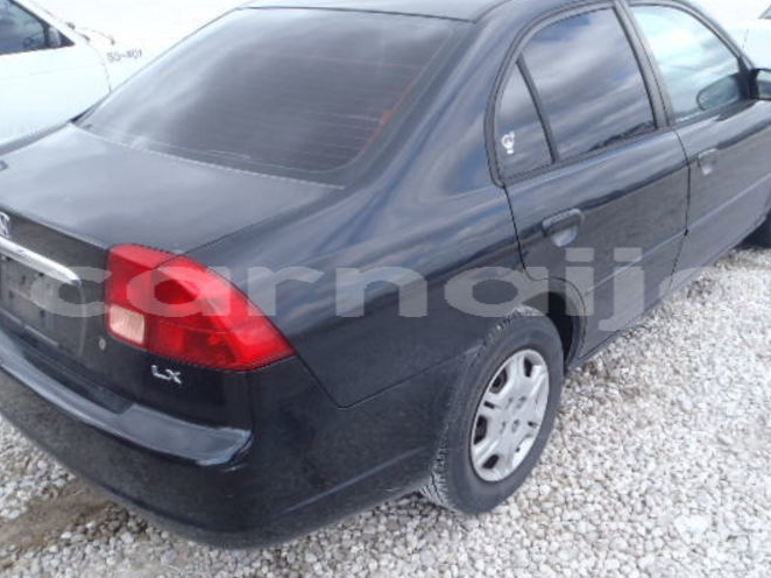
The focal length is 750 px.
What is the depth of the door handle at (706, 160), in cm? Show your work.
Edges: (707, 149), (707, 175)
Physical size ≈ 9.5 cm
Apparent size = 175 - 149 = 26 px
Depth = focal length × physical size / apparent size = 750 × 9.5 / 26 = 274.0 cm
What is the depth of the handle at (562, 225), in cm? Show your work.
Edges: (543, 234), (584, 215)
Physical size ≈ 12.2 cm
Apparent size = √((584 - 543)² + (234 - 215)²) = 45 px
Depth = focal length × physical size / apparent size = 750 × 12.2 / 45 = 203.3 cm
